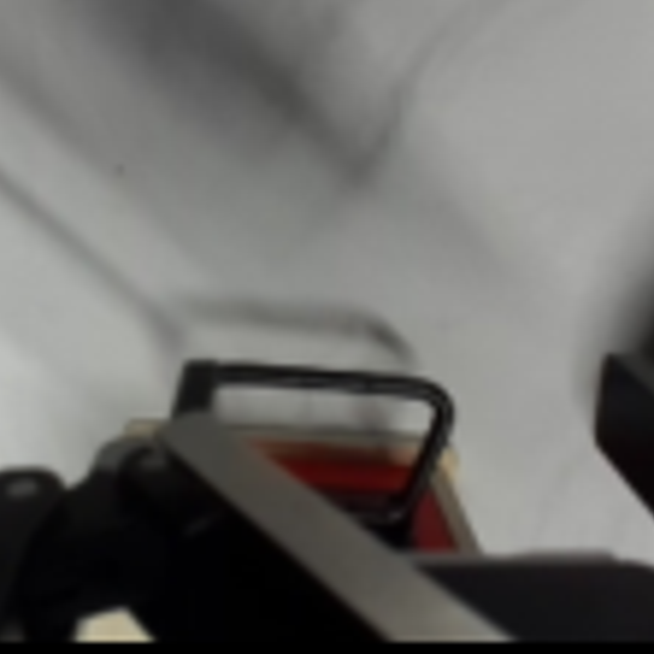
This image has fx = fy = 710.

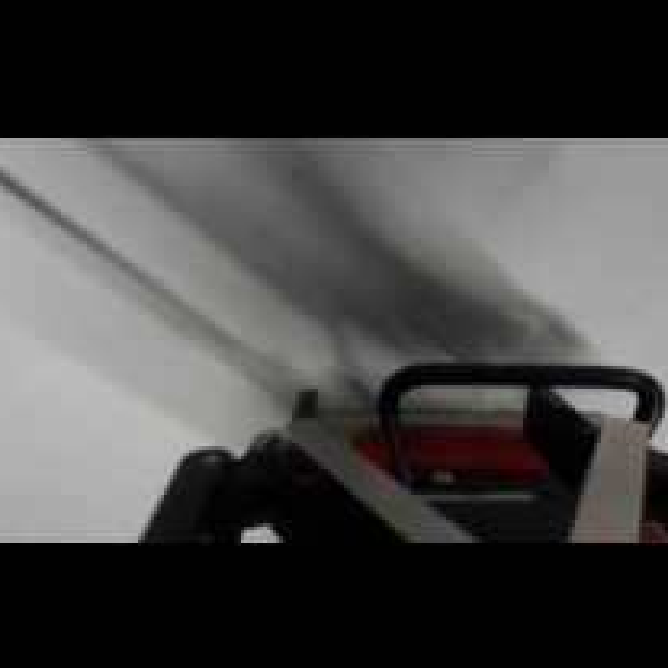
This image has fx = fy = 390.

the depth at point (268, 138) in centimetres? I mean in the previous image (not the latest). 27.1 centimeters
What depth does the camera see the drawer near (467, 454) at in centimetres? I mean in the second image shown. 18.1 centimeters
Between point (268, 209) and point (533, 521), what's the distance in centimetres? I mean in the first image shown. 20.8 centimeters
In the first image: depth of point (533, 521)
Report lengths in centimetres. 36.9 centimeters
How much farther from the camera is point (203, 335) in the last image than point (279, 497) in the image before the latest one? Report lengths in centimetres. 8.6 centimeters
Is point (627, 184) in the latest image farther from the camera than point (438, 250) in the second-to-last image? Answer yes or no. No
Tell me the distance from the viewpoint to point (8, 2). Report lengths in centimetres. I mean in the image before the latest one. 23.8 centimeters
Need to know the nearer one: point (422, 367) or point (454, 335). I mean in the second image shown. Point (422, 367)
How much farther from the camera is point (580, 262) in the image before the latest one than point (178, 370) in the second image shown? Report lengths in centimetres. 12.2 centimeters
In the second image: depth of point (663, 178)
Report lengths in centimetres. 14.6 centimeters
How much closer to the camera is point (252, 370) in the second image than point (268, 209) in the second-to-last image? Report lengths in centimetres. 9.5 centimeters
